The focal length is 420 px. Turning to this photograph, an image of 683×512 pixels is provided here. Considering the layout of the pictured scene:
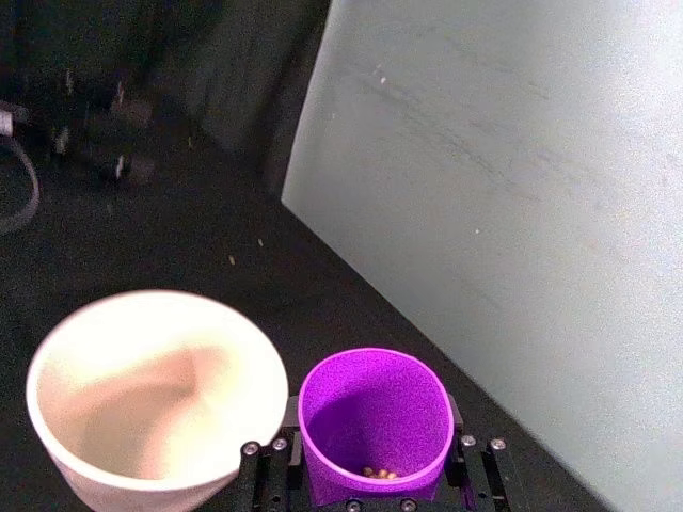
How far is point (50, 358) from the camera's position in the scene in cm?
21.6

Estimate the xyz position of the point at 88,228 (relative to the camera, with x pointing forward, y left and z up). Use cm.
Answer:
(41.6, 25.2, 2.8)

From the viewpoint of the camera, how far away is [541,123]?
2.104ft

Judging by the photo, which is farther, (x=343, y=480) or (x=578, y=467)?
(x=578, y=467)

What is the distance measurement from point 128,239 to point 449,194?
0.538 meters

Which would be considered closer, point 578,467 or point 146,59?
point 578,467

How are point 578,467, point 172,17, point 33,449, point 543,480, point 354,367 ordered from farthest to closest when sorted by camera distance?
point 172,17, point 578,467, point 543,480, point 33,449, point 354,367

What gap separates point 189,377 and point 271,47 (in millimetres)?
731

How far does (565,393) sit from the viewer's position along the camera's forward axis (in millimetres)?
676

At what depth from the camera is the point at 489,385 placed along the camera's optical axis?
0.764 m

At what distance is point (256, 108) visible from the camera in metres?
0.890

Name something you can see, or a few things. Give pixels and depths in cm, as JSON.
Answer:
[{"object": "bowl", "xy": [102, 478], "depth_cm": 17.7}, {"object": "cup", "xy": [374, 411], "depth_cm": 16.5}]

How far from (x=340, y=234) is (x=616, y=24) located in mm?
600

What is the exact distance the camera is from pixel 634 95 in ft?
1.840

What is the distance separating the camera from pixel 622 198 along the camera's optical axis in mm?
586

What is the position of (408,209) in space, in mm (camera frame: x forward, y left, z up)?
(823, -132, 92)

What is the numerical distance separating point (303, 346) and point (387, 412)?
0.246 metres

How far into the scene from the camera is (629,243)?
1.929ft
